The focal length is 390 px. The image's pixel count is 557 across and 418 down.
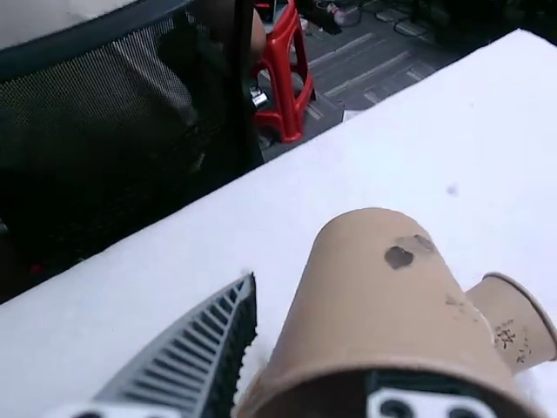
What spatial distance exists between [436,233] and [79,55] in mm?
346

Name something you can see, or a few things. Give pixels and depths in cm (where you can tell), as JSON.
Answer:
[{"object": "red stool", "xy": [283, 78], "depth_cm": 114.0}, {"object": "held cup", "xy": [374, 297]}]

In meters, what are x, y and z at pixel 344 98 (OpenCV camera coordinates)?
(0.269, -0.385, 1.445)

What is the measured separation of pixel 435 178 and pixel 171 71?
0.318m

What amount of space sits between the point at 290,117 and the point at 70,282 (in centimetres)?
98.7

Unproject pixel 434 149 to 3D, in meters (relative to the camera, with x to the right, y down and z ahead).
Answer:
(0.162, -0.054, 0.391)

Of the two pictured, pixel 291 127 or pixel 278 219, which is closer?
pixel 278 219

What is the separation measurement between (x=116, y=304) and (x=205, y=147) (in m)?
0.295

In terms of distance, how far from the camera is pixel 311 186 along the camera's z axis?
1.261 feet

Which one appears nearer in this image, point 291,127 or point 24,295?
point 24,295

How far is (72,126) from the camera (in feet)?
1.450

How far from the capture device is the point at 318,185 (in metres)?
0.384

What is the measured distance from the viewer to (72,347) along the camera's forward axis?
338 millimetres

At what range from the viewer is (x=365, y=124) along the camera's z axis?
1.365 feet

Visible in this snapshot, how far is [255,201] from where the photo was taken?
15.13 inches

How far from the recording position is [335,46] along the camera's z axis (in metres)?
1.578

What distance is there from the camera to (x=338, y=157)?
1.308 feet

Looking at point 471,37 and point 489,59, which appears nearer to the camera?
point 489,59
